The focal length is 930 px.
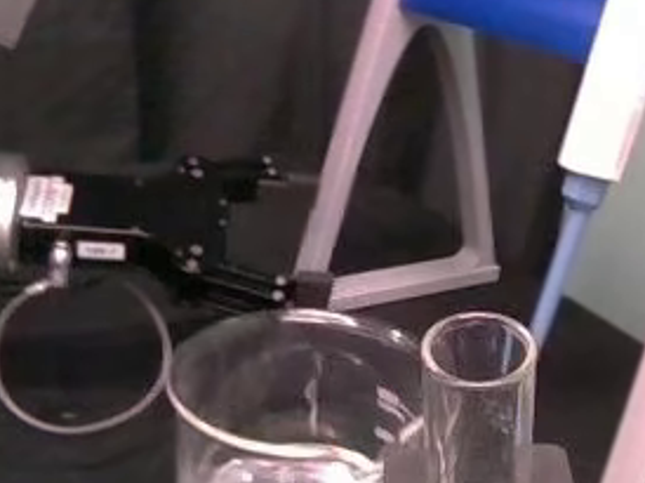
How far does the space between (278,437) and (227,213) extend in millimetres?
143

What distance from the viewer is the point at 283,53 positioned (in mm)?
966

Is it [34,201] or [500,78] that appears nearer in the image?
[34,201]

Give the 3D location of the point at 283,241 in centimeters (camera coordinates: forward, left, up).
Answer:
(76.8, 3.0, 0.1)

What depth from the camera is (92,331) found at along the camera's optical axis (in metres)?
0.595

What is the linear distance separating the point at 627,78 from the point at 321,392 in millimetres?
184

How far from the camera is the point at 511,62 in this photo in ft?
3.381

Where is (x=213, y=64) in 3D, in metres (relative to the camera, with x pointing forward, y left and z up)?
(0.948, 0.110, 0.181)

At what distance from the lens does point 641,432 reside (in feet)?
1.287

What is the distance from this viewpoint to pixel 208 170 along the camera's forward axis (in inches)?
19.71

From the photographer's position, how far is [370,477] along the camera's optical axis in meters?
0.288

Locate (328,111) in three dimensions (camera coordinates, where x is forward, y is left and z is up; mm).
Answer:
(1014, -8, 143)

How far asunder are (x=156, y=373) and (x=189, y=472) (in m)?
0.249

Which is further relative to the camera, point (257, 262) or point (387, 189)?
point (387, 189)

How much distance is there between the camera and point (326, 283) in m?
0.462

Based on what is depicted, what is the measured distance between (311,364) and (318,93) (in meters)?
0.667

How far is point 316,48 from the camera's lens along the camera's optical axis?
97.3 centimetres

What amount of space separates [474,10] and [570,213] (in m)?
0.155

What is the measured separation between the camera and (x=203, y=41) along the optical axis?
0.935m

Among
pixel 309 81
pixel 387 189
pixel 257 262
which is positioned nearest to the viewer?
pixel 257 262

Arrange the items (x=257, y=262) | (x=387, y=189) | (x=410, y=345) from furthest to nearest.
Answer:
(x=387, y=189) → (x=257, y=262) → (x=410, y=345)

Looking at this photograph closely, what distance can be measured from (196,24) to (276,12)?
0.082 m
